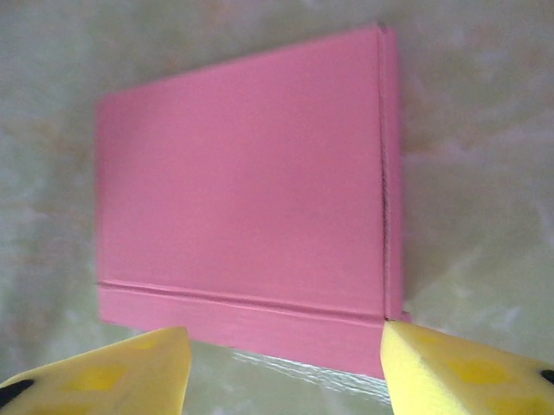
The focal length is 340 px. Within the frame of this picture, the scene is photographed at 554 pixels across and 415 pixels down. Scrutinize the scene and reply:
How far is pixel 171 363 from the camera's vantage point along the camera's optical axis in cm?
8.0

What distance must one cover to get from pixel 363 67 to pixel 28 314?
370 mm

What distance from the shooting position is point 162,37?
246mm

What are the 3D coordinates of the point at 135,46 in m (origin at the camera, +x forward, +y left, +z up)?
(0.259, 0.112, 0.126)

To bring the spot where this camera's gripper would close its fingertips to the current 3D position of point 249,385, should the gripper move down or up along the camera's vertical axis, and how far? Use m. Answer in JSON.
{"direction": "down", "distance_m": 0.074}

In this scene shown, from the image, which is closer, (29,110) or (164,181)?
(164,181)

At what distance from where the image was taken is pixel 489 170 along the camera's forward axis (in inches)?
6.03

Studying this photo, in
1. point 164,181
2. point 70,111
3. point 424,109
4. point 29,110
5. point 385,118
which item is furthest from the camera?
point 29,110

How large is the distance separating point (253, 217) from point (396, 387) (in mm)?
108

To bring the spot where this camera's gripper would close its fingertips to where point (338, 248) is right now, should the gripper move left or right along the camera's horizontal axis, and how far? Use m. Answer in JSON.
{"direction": "right", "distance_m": 0.025}

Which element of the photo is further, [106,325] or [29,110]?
[29,110]

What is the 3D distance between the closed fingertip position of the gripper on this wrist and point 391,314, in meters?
0.07

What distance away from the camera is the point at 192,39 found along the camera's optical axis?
0.23 meters

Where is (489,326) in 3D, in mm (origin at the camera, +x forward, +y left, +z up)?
(153, -96, -54)

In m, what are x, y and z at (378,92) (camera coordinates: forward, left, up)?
(0.147, -0.043, 0.050)

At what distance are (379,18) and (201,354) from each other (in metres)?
0.23

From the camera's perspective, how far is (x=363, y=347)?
5.83 inches

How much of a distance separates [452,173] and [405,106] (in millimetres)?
41

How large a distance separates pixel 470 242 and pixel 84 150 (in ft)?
0.96

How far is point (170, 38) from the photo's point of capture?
0.796ft

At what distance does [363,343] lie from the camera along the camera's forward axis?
14.8cm

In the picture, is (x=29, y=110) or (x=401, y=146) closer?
(x=401, y=146)

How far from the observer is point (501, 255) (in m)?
0.15

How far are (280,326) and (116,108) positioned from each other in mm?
176

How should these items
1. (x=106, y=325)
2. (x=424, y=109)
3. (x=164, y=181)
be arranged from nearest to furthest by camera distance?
(x=424, y=109) → (x=164, y=181) → (x=106, y=325)

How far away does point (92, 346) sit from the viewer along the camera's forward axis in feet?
0.92

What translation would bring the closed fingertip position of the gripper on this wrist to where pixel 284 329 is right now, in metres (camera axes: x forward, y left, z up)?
(0.073, -0.001, -0.024)
